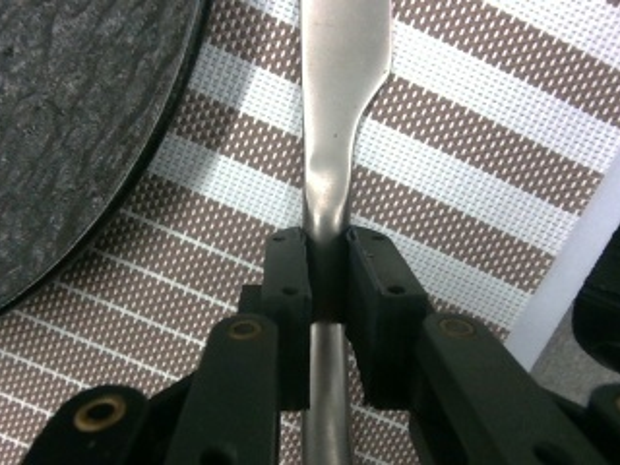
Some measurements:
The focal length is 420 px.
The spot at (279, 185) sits 4 in from the camera.
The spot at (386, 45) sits 4 in from the camera.
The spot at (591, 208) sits 4 in from the camera.
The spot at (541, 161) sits 4 in from the camera.
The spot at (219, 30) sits 4 in from the camera.
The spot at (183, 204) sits 4 in from the camera.
